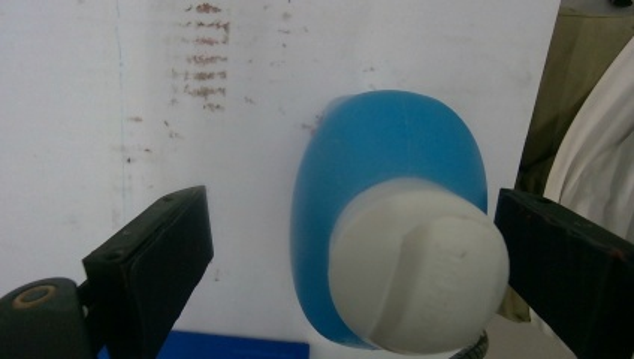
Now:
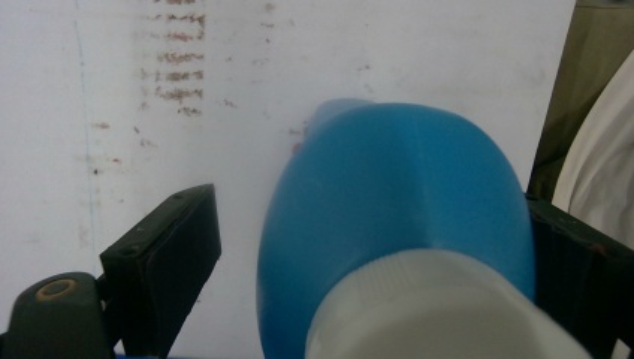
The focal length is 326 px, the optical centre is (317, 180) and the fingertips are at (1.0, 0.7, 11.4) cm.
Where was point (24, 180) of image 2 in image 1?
[66, 167]
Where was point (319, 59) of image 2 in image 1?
[329, 61]
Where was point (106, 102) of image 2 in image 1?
[141, 98]
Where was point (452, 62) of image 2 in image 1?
[447, 65]
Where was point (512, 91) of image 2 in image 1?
[501, 91]
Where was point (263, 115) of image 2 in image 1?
[279, 111]
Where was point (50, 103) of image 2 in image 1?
[91, 99]
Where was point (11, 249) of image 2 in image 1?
[51, 229]
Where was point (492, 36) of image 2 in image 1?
[483, 42]
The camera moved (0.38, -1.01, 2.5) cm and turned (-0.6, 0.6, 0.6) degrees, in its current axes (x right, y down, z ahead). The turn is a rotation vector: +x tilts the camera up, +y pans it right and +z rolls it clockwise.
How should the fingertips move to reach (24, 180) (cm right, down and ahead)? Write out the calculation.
Match in image 1: (66, 167)
Lens distortion: small
With the camera's turn undone = (66, 167) rotated by (0.6, -0.6, -0.6) degrees = (60, 166)
Shift in x = 60 - 24 = 36 px
Pixels from centre = 60 - 317 = -257 px
Depth = (focal length * move right - pixels from centre * move ahead) / shift = (326 * 0.38 - (-257) * 2.5) / 36 = (123.88 - (-642.5)) / 36 = 766.38 / 36 = 21.3 cm
Right of the camera ~ -19.4 cm
Down from the camera ~ 0.0 cm
Offset = (right, down, depth) - fingertips = (-19.4, 0.0, 21.3) - (1.0, 0.7, 11.4) = (-20.4, -0.7, 9.9) cm
Is that point where the fingertips would close? no
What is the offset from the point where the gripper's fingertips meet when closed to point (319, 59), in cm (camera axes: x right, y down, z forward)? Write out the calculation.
Match in image 1: (329, 61)
Lens distortion: small
With the camera's turn undone = (329, 61) rotated by (0.6, -0.6, -0.6) degrees = (324, 57)
Shift in x = 324 - 319 = 5 px, too small to triangulate
Depth ~ 19.9 cm
Right of the camera = (x - centre x) * depth / focal length = (319 - 317) * 19.9 / 326 = 0.1 cm
Down from the camera = (y - centre y) * depth / focal length = (59 - 180) * 19.9 / 326 = -7.4 cm
Offset = (right, down, depth) - fingertips = (0.1, -7.4, 19.9) - (1.0, 0.7, 11.4) = (-0.9, -8.1, 8.5) cm
Is that point where the fingertips would close? no
